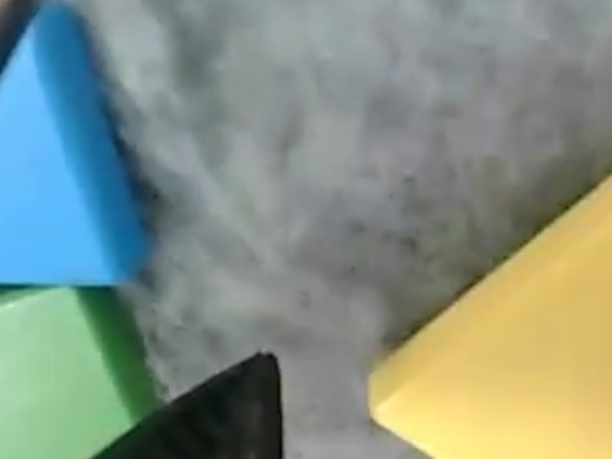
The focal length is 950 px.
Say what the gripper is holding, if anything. The gripper isn't visibly holding anything.
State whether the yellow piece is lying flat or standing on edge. The yellow piece is lying flat.
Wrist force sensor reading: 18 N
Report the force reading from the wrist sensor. 18 N
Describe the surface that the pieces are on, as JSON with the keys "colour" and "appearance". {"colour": "grey", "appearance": "mottled"}
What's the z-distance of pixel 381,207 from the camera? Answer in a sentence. Pixel 381,207 sits 11.6 centimeters from the camera.
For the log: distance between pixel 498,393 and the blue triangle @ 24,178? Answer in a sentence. The distance from pixel 498,393 to the blue triangle @ 24,178 is 6.3 centimeters.
